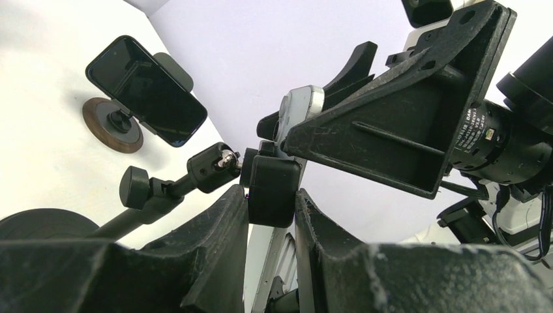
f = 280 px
Input: If this image were rotated 180 degrees, which side of the gripper would the black phone be on, left or right?
Output: right
Input: For someone looking through this camera's viewfinder, is the black phone on their left or right?
Output: left
Input: With 12 o'clock as straight ahead, which is closer to the direction of the low stand located at column 114, row 127 for a viewer in front of the camera looking back at it: 9 o'clock or 3 o'clock?
Output: 3 o'clock
Input: The low stand located at column 114, row 127 would vanish from the frame earliest under a pan in which direction, right or left?
Output: right
